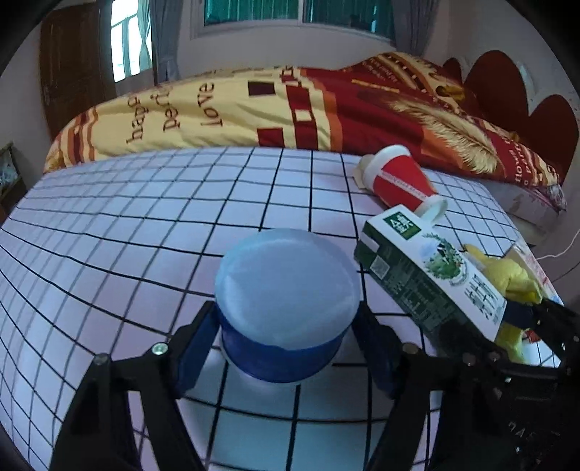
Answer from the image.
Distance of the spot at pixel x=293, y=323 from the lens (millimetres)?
92 millimetres
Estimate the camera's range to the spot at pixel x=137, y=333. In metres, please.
0.129 metres
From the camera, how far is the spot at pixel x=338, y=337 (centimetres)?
9.1 centimetres
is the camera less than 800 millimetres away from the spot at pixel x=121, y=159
yes
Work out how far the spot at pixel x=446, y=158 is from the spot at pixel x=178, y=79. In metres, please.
1.976 metres
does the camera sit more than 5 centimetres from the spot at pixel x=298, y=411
yes
